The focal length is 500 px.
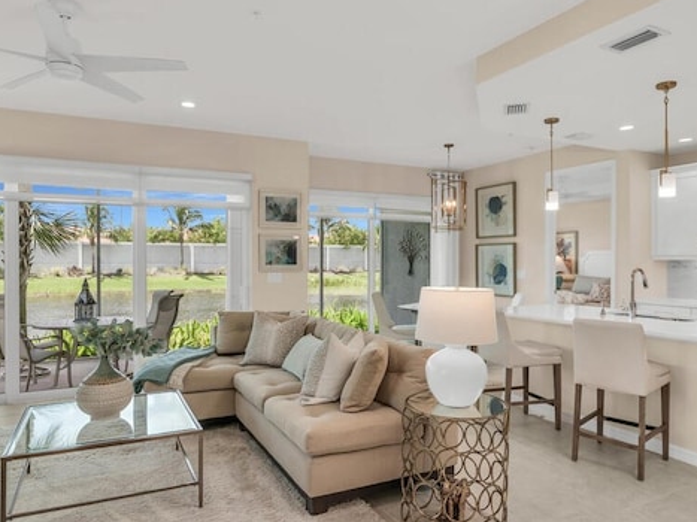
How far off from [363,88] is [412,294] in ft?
13.9

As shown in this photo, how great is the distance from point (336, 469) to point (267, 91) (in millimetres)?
3121

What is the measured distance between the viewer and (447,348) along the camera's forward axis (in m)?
2.54

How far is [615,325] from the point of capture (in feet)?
10.4

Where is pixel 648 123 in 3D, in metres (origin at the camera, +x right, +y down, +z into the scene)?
(2.67, -1.23, 4.41)

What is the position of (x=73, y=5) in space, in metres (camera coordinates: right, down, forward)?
(-1.55, -1.44, 2.80)

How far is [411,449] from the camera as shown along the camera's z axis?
261 centimetres

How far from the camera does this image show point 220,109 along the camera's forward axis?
4.84 metres

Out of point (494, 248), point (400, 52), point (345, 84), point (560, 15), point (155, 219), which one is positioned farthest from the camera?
point (494, 248)

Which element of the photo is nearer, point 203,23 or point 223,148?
point 203,23

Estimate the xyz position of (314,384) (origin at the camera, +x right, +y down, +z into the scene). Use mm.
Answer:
(-220, 789, 3180)

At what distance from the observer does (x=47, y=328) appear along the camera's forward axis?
466 cm

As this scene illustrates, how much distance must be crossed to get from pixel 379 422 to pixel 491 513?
0.74 metres

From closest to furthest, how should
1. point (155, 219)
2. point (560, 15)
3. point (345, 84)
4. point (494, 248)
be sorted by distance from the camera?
point (560, 15), point (345, 84), point (155, 219), point (494, 248)

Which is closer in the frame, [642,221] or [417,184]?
[642,221]

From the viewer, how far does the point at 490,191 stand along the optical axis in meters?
7.43

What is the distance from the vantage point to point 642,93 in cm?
360

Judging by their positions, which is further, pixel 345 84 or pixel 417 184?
pixel 417 184

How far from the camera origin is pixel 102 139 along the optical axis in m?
5.12

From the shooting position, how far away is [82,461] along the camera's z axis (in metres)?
3.28

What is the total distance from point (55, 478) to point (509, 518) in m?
2.69

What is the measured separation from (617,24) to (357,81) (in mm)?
1979

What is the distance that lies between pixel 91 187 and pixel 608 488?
5.16 meters
